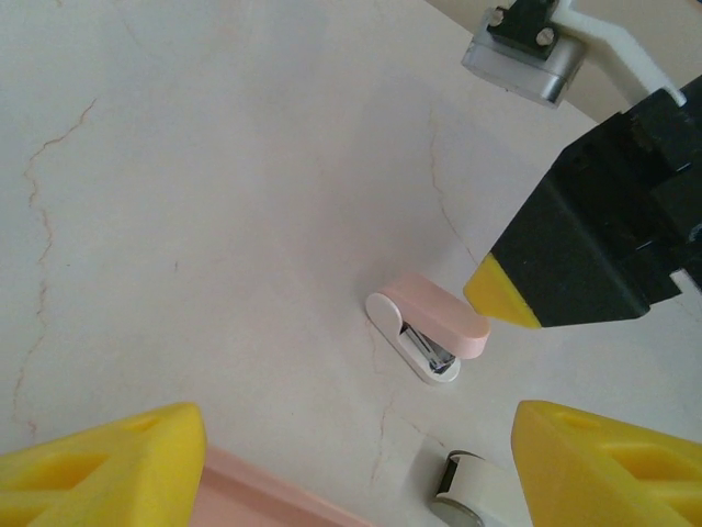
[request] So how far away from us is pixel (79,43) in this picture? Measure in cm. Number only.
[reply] 29
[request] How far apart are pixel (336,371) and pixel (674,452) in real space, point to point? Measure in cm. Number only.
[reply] 18
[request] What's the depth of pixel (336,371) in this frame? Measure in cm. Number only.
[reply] 23
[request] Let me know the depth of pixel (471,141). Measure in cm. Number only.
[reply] 39
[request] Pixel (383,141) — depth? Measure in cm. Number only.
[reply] 35
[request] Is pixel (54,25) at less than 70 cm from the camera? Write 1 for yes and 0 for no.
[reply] 1
